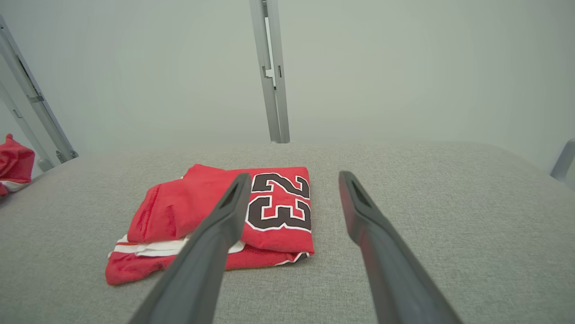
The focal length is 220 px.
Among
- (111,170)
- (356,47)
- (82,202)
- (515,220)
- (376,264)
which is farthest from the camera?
(356,47)

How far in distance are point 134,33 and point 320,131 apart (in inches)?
28.34

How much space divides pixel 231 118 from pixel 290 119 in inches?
8.90

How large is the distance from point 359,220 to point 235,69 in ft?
2.495

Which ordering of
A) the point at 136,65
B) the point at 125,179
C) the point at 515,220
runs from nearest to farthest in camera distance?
the point at 515,220 < the point at 125,179 < the point at 136,65

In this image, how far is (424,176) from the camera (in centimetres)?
33.8

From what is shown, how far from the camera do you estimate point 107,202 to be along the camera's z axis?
35.0 cm

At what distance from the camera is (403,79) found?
2.157 feet

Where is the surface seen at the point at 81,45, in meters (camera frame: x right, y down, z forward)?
(-0.763, -0.431, 0.780)

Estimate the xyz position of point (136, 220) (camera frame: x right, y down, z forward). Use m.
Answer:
(-0.168, 0.066, 0.244)

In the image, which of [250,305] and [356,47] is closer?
[250,305]

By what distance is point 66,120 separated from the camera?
966 millimetres

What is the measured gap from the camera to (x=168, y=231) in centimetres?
24.3

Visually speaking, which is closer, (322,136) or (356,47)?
(356,47)

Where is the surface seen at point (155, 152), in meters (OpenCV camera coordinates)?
(-0.310, -0.022, 0.518)

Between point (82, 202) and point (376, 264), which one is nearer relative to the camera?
point (376, 264)

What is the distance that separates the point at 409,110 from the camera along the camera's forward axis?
0.698m

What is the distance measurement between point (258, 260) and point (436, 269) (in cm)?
17.4

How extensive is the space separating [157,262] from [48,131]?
4.124ft

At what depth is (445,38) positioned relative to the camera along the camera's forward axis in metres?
0.588

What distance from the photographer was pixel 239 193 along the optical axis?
0.094 m

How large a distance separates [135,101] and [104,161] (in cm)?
45.4

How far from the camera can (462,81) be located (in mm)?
631
